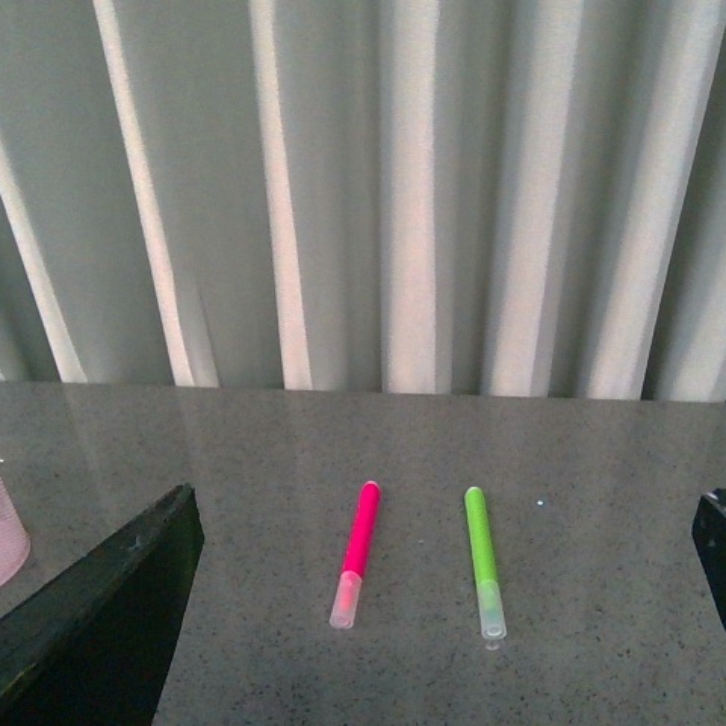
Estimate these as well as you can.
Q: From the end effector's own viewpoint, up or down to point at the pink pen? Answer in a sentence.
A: The gripper, to aim squarely at the pink pen, must move in the image down.
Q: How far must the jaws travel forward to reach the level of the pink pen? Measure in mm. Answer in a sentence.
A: Counting only the direction the gripper points, the pink pen is ahead of the jaw tips by 228 mm.
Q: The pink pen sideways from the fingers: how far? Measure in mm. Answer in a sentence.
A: The arm's lateral step to align the jaws with the pink pen is 33 mm left.
